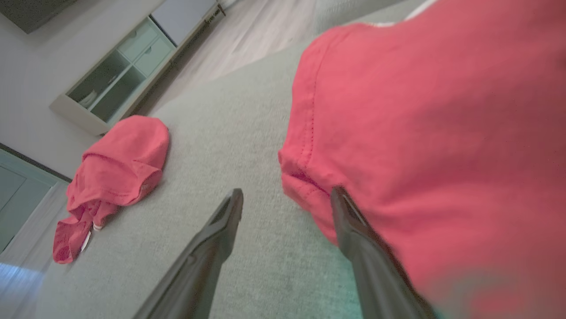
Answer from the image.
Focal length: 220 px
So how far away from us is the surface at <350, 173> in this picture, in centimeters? about 9.1 centimeters
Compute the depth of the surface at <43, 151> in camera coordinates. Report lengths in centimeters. about 151.6 centimeters
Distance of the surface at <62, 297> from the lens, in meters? about 0.269 meters
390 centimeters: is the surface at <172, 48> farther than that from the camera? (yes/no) no
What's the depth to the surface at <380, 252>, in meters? about 0.069 meters
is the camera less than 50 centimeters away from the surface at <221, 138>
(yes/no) yes
